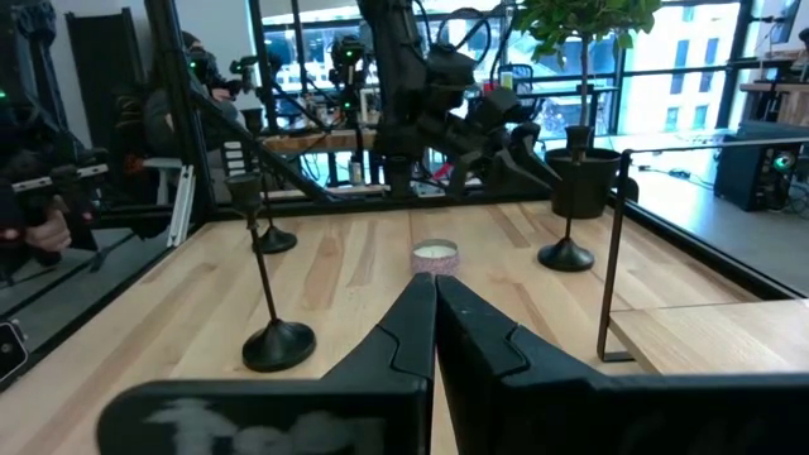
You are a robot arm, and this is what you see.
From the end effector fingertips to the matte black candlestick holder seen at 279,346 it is 304 millimetres.
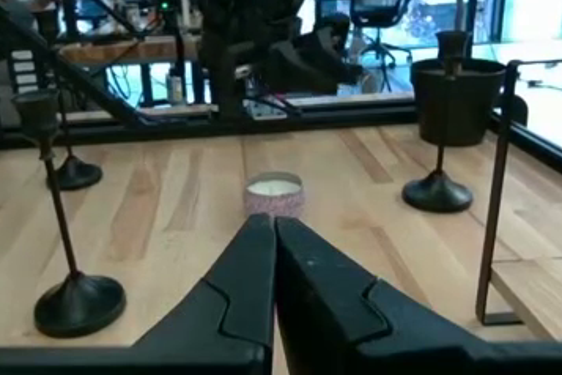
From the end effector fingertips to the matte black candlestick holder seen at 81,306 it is 304 millimetres.
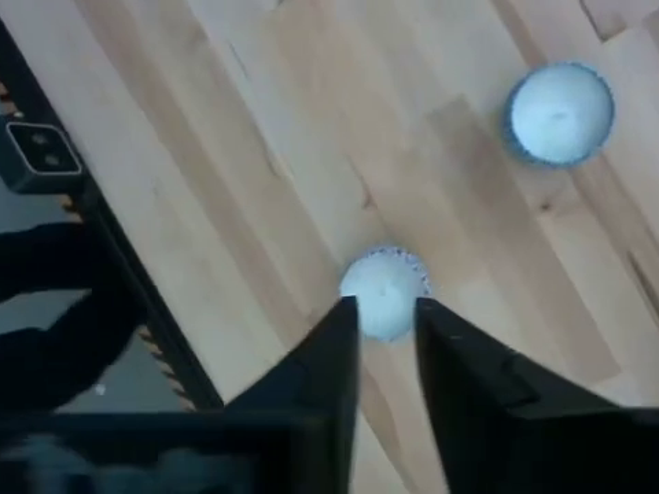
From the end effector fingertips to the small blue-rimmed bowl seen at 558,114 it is 212 millimetres.
